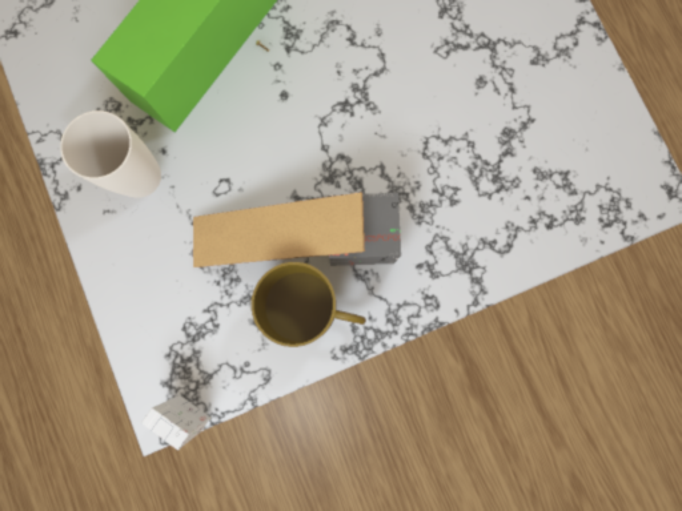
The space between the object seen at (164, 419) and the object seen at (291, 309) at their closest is 5.0 inches.
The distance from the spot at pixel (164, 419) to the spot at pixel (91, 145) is 12.8 inches.
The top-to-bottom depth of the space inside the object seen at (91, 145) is 4.6 inches.
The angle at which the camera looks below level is 83 deg.
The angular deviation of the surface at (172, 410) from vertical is 0 deg.
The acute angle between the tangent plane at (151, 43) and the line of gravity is 90 deg.
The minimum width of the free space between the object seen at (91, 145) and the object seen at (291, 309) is 7.4 inches.
